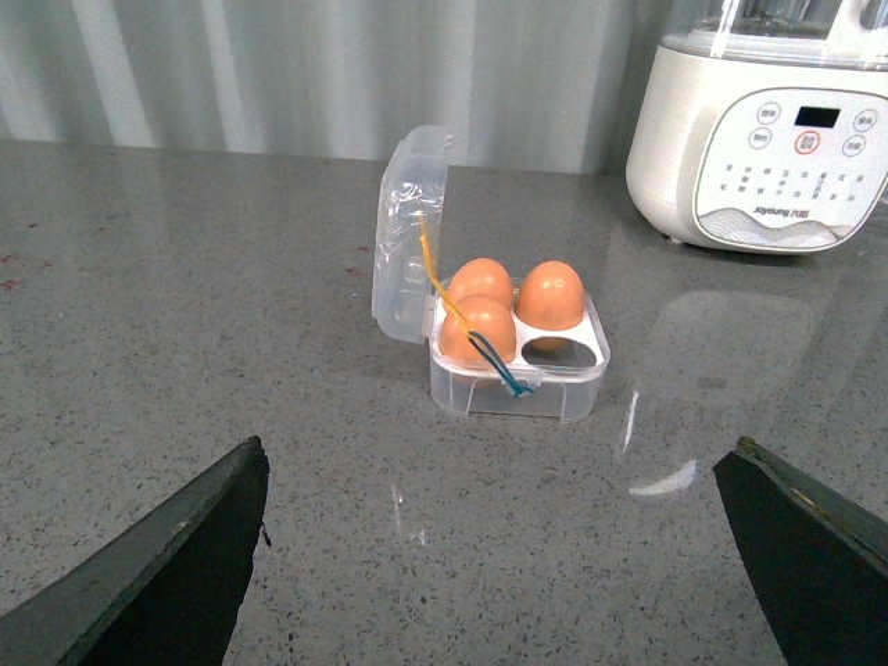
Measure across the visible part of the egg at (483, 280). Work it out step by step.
True size ~ 3.5 cm
Endpoints: (454, 276), (512, 285)
Apparent size = sqrt((512 - 454)**2 + (285 - 276)**2) = 59 px
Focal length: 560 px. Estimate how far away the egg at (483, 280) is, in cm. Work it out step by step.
Distance from the camera = focal length * true size / apparent size = 560 * 3.5 / 59 = 33.2 cm
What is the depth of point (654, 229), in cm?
57.6
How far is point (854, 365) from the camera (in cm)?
37.9
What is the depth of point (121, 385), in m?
0.322
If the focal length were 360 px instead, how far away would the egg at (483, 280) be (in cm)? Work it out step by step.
Distance from the camera = focal length * true size / apparent size = 360 * 3.5 / 59 = 21.4 cm
